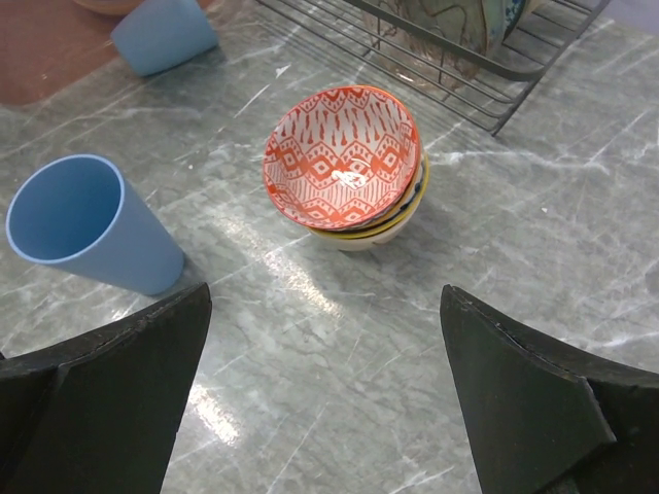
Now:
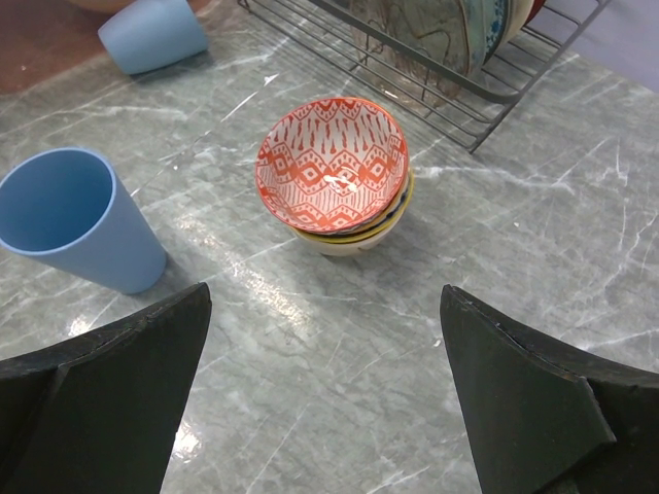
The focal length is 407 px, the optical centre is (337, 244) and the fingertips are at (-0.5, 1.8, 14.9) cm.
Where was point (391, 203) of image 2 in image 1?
[404, 194]
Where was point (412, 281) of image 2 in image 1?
[433, 274]
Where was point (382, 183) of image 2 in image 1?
[395, 174]
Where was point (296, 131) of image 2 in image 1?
[303, 124]
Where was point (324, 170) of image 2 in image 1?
[336, 163]
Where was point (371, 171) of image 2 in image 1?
[383, 161]
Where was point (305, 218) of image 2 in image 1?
[316, 214]
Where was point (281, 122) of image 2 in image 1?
[288, 116]
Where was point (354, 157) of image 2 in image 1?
[366, 148]
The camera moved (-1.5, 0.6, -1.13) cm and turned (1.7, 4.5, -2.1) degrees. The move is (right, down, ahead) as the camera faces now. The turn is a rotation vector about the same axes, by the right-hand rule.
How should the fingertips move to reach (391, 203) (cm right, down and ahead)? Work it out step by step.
Match in image 1: (404, 194)
Lens distortion: small
Corrected for the turn = (404, 194) rotated by (-1.7, -4.5, 2.1) degrees = (373, 209)
Disparity in x = 373 - 391 = -18 px
Pixels from centre = 373 - 337 = 36 px
Depth = (focal length * move right - pixels from centre * move ahead) / disparity = (407 * (-1.5) - 36 * (-1.13)) / (-18) = (-610.5 - (-40.68)) / (-18) = -569.82 / (-18) = 31.7 cm
Right of the camera = (x - centre x) * depth / focal length = (391 - 337) * 31.7 / 407 = 4.2 cm
Down from the camera = (y - centre y) * depth / focal length = (203 - 244) * 31.7 / 407 = -3.2 cm
From the fingertips = (right, down, depth) - fingertips = (4.2, -3.2, 31.7) - (-0.5, 1.8, 14.9) = (4.7, -5.0, 16.8) cm
If I closed now, would that point be between the fingertips? no
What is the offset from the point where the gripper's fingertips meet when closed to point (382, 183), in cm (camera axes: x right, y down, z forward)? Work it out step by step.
Match in image 1: (395, 174)
Lens distortion: small
Corrected for the turn = (395, 174) rotated by (-1.7, -4.5, 2.1) degrees = (365, 188)
Disparity in x = 365 - 382 = -17 px
Pixels from centre = 365 - 337 = 28 px
Depth = (focal length * move right - pixels from centre * move ahead) / disparity = (407 * (-1.5) - 28 * (-1.13)) / (-17) = (-610.5 - (-31.64)) / (-17) = -578.86 / (-17) = 34.1 cm
Right of the camera = (x - centre x) * depth / focal length = (382 - 337) * 34.1 / 407 = 3.8 cm
Down from the camera = (y - centre y) * depth / focal length = (183 - 244) * 34.1 / 407 = -5.1 cm
From the fingertips = (right, down, depth) - fingertips = (3.8, -5.1, 34.1) - (-0.5, 1.8, 14.9) = (4.3, -6.9, 19.2) cm
If I closed now, would that point be between the fingertips? no
